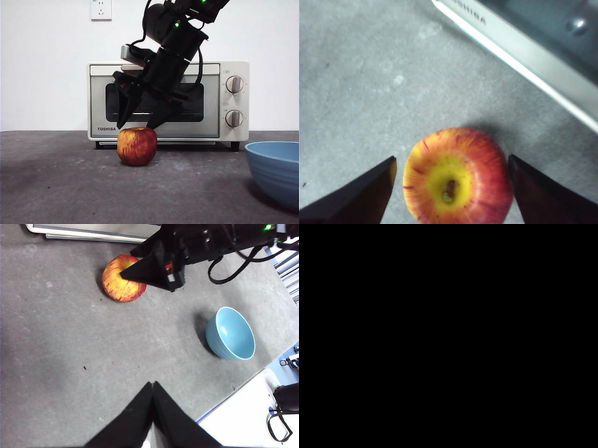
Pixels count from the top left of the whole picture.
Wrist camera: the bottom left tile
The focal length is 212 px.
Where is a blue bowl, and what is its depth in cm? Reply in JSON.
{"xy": [231, 333], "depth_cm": 50.8}
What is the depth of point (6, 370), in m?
0.251
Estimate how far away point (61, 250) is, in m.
0.356
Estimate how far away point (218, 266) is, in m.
0.641
